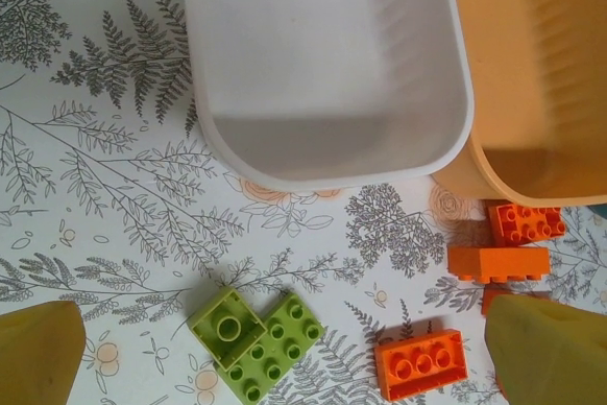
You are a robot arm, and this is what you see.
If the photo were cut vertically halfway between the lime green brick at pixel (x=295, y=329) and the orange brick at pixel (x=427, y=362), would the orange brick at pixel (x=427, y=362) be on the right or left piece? right
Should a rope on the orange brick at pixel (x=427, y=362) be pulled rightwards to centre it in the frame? no
